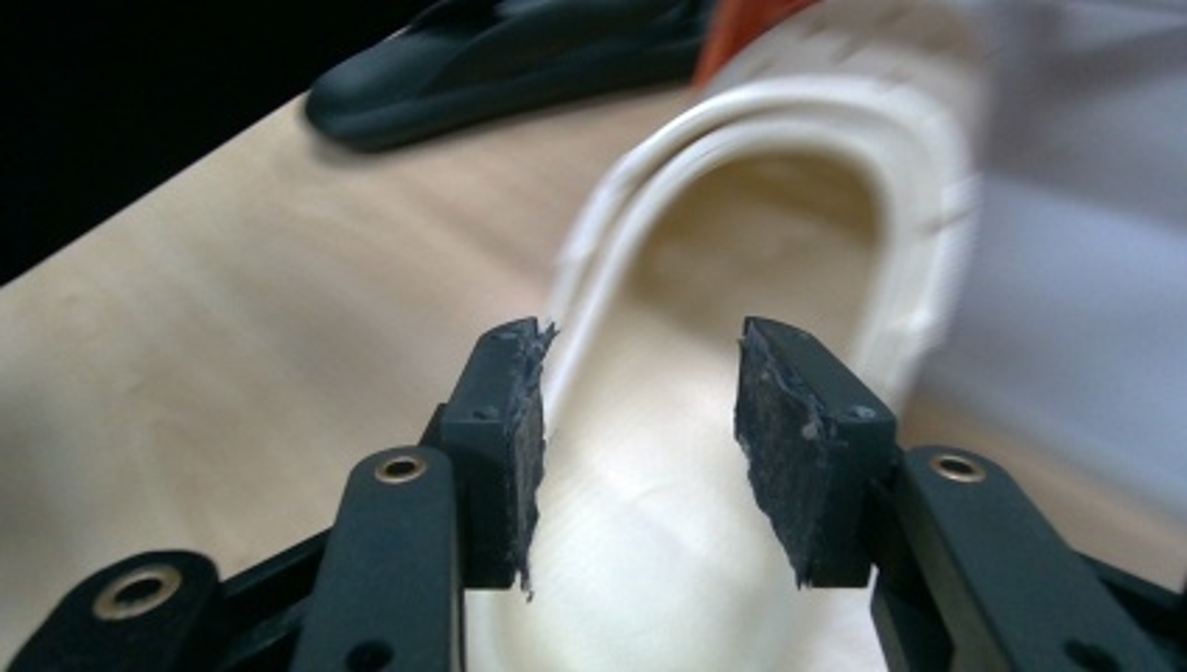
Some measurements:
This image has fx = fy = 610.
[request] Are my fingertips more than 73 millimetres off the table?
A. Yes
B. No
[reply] A
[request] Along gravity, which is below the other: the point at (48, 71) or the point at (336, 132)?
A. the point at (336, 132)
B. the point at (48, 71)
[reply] A
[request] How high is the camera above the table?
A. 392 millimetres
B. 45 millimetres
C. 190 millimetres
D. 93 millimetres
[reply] C
